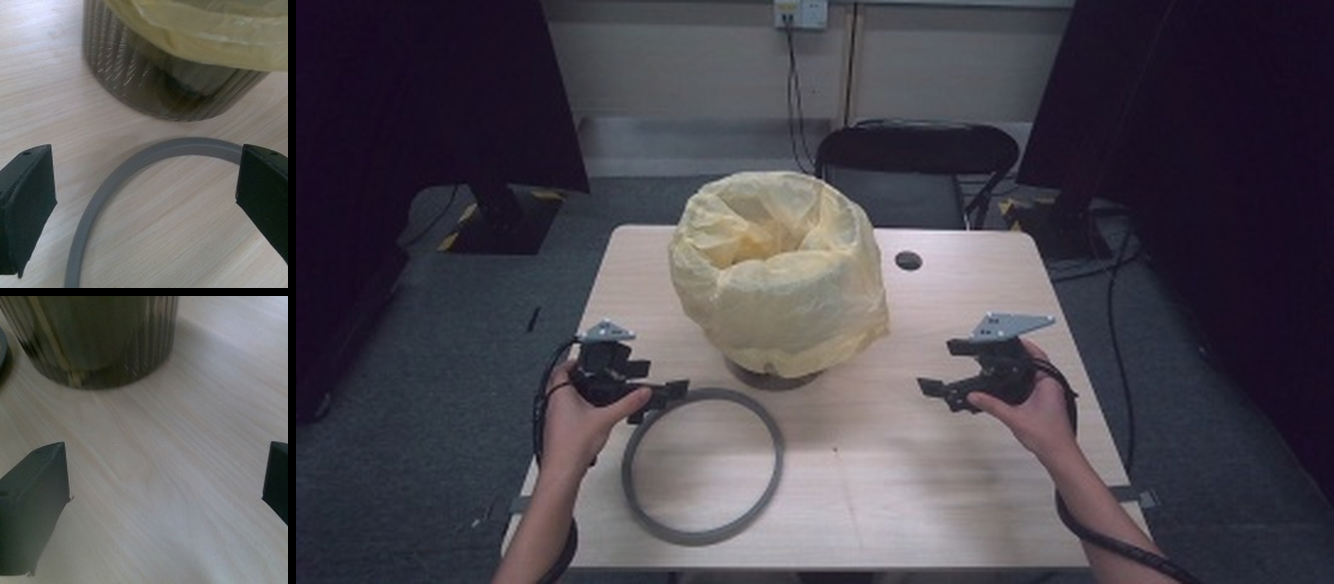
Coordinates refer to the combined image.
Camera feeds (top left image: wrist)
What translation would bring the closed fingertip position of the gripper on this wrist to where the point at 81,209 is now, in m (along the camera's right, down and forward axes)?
(-0.042, 0.037, 0.059)

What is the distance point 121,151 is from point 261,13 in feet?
0.407

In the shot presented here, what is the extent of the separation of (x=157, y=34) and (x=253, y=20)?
0.156 feet

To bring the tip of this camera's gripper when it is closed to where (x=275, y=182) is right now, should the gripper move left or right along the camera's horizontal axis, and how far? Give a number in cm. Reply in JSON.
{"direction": "right", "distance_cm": 4.2}

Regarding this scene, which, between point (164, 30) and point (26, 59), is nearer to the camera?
point (164, 30)

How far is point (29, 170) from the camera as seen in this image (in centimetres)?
7.8

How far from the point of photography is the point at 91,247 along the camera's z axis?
0.163m

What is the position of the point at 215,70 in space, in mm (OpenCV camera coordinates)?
(47, -49, 177)

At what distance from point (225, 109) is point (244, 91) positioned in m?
0.028

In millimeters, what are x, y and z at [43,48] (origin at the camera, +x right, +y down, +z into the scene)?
(-91, -86, 227)

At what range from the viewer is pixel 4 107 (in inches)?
7.45

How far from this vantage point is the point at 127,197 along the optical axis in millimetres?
187

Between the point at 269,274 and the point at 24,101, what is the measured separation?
222 millimetres

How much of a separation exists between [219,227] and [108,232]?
83 millimetres

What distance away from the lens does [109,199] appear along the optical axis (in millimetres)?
182

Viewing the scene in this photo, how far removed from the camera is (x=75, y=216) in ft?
0.555

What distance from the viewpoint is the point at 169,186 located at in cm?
20.1

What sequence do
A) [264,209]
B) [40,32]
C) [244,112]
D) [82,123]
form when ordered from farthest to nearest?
1. [244,112]
2. [40,32]
3. [82,123]
4. [264,209]

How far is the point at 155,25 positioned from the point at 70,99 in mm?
101

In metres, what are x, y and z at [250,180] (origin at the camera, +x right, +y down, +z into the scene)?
(0.038, 0.013, 0.099)

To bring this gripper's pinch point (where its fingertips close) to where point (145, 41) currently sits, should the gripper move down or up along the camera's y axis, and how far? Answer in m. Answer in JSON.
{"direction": "up", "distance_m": 0.073}

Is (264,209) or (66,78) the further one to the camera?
(66,78)

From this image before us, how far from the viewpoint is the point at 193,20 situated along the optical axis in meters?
0.134

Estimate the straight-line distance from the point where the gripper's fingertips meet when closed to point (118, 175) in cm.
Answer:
7.9

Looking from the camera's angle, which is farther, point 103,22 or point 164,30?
point 103,22

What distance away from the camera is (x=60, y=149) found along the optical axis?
0.188 m

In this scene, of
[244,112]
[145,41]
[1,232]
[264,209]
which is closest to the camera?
[1,232]
